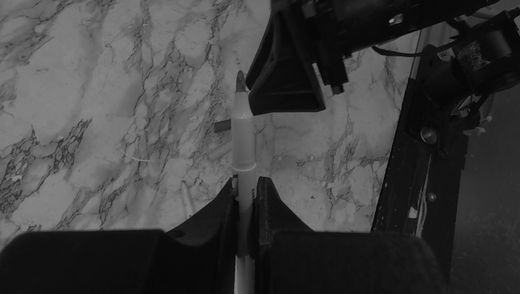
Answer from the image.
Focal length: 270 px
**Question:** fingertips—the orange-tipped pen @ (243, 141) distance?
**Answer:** 5.6 centimetres

